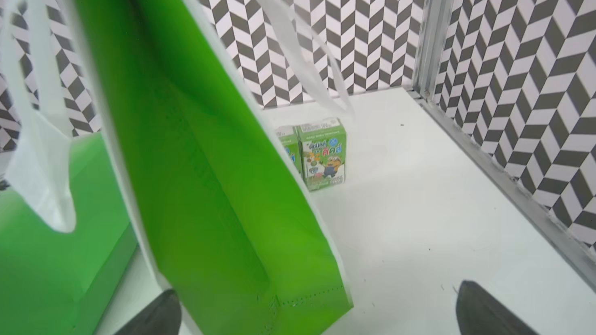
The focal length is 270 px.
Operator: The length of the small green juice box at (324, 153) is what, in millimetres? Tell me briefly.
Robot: Measured end to end, the small green juice box at (324, 153) is approximately 75 mm.
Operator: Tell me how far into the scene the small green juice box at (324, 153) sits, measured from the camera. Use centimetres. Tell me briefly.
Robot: Measured from the camera, the small green juice box at (324, 153) is 30.2 cm away.
